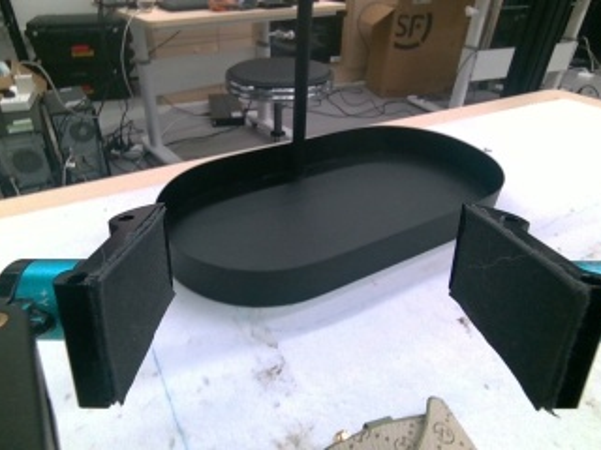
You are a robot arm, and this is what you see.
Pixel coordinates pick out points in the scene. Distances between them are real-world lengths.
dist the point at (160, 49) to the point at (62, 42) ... 0.85 m
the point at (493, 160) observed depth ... 0.37 m
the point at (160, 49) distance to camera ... 1.88 m
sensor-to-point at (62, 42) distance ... 2.27 m
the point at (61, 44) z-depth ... 2.27 m
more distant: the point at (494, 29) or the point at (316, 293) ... The point at (494, 29)
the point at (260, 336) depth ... 0.23 m
